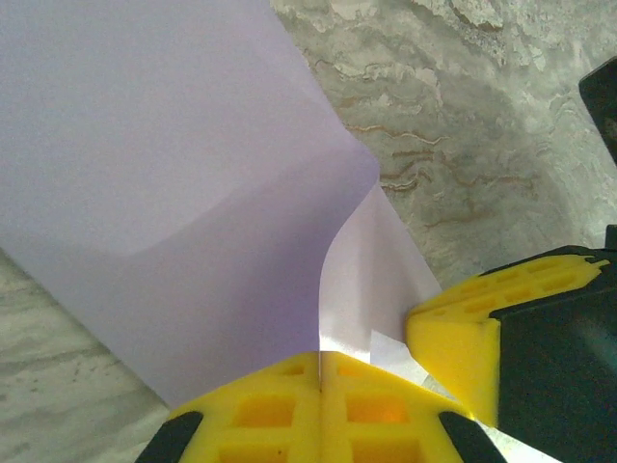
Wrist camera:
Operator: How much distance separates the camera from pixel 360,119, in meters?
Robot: Roughly 0.136 m.
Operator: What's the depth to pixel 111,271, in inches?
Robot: About 3.7 in from the camera.
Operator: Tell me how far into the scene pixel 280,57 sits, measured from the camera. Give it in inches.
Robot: The depth is 4.7 in.
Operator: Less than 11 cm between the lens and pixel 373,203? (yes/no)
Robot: No
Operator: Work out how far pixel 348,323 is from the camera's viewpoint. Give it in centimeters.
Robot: About 13.1 cm.
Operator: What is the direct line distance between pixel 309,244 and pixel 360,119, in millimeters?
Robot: Just about 50 mm.
